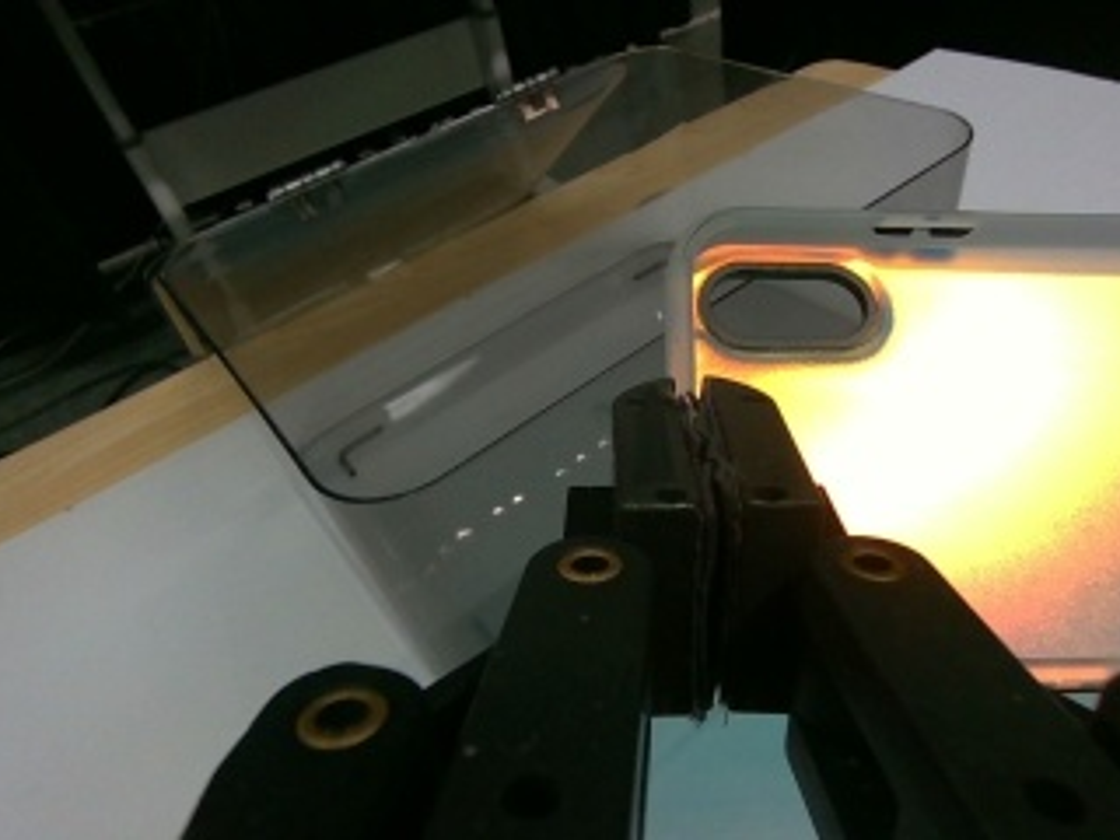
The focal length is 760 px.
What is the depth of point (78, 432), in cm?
38.5
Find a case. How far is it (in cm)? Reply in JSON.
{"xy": [421, 306], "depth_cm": 34.4}
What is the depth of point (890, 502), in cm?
10.0
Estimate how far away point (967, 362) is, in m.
0.107
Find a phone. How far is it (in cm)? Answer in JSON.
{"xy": [1062, 383], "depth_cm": 10.5}
